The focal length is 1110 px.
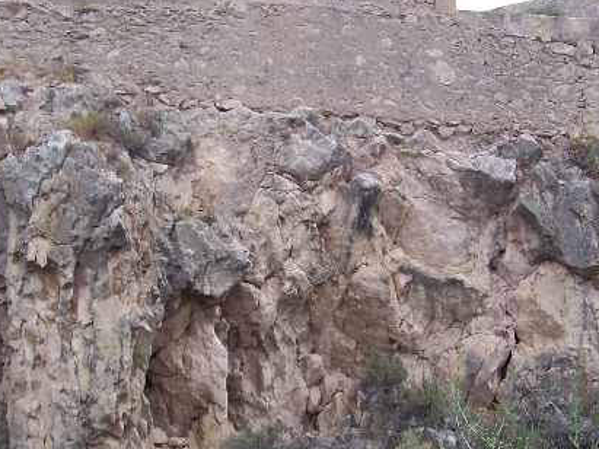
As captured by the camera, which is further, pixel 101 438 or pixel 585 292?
pixel 585 292

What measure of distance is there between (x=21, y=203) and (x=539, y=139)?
4555mm

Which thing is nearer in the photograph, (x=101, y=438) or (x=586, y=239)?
(x=101, y=438)

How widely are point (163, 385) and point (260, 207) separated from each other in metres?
1.55

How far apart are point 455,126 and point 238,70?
75.2 inches

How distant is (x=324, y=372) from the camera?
8.56 metres

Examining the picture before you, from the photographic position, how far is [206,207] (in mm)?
8459

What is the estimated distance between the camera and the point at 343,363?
8682 millimetres

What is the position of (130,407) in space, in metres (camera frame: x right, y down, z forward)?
(-1.16, 1.25, 7.52)

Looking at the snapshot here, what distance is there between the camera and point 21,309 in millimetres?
7508

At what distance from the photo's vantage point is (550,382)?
8.67 meters

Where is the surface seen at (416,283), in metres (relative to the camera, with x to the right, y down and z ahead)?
(0.92, 0.47, 8.81)

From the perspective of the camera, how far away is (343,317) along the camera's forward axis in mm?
8696

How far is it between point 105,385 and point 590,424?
3.67 meters

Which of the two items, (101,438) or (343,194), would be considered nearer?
(101,438)

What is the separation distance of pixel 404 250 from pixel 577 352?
1571mm

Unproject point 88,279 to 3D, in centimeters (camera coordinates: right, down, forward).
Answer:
(-144, 37, 755)

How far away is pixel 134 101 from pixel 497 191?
3.03m

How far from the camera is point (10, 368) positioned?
295 inches

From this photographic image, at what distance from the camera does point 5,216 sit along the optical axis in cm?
781

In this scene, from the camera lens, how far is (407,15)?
9615 mm
